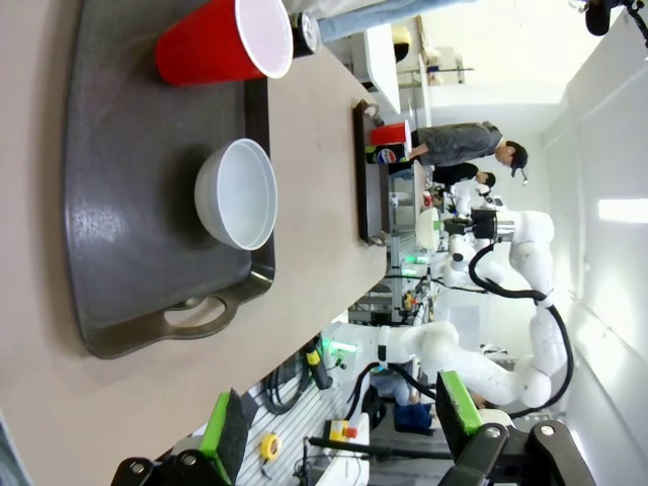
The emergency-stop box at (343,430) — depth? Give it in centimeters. about 109 centimeters
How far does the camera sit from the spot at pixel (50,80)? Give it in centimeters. about 19 centimeters
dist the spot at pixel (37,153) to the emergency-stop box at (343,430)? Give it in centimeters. about 114 centimeters
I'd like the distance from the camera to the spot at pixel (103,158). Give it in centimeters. about 25 centimeters
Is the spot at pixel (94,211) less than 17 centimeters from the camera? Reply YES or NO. NO
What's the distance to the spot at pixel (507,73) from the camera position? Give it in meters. about 3.66 meters
